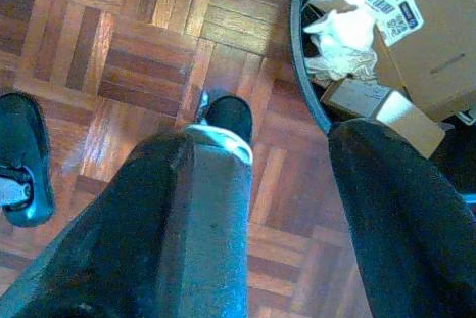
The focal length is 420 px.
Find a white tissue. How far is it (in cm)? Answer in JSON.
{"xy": [343, 36], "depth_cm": 38.5}
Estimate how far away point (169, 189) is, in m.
0.07
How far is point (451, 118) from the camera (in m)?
0.43
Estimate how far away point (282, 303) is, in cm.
64.1
